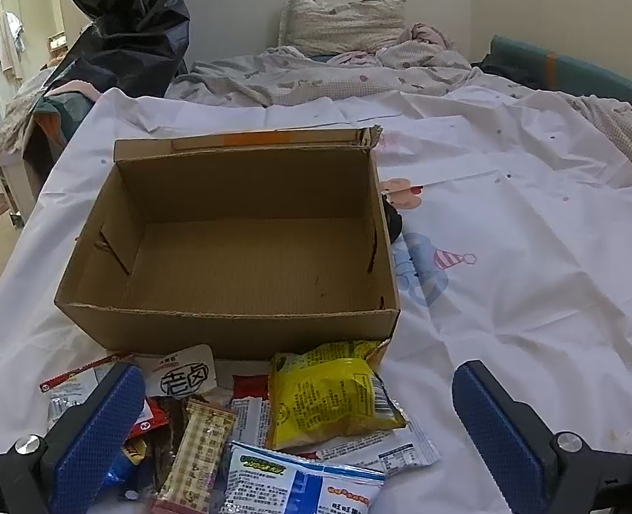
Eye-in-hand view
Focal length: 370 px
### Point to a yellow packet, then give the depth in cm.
(332, 391), 25.3 cm

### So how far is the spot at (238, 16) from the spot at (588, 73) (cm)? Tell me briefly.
Around 146.0 cm.

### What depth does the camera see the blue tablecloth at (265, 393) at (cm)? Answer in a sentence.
This image doesn't seem to have a blue tablecloth in it.

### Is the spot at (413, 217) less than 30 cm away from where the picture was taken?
No

